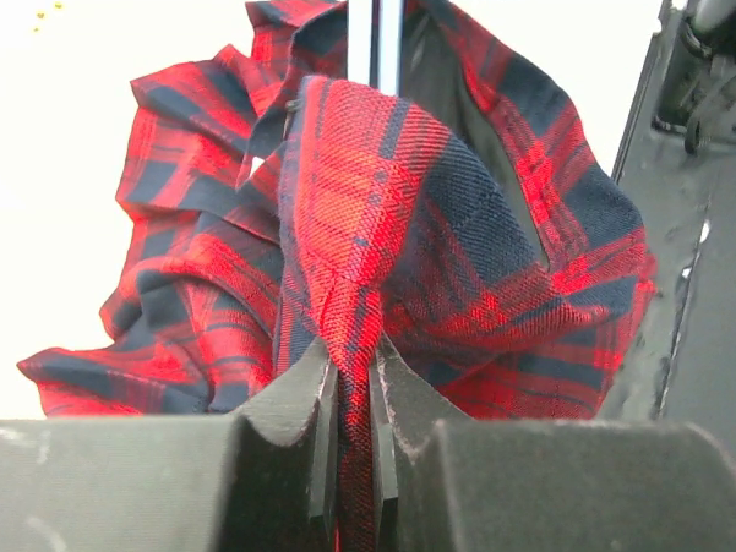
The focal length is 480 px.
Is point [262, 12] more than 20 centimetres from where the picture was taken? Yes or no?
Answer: Yes
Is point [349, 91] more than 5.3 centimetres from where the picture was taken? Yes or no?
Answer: Yes
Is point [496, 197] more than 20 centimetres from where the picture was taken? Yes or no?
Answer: No
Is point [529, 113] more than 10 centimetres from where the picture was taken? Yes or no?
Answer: Yes
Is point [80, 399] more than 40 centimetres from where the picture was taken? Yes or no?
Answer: No
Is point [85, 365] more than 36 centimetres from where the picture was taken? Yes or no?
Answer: No
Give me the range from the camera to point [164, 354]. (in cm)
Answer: Approximately 29.4 centimetres
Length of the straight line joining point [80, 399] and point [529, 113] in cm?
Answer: Approximately 30.6 centimetres
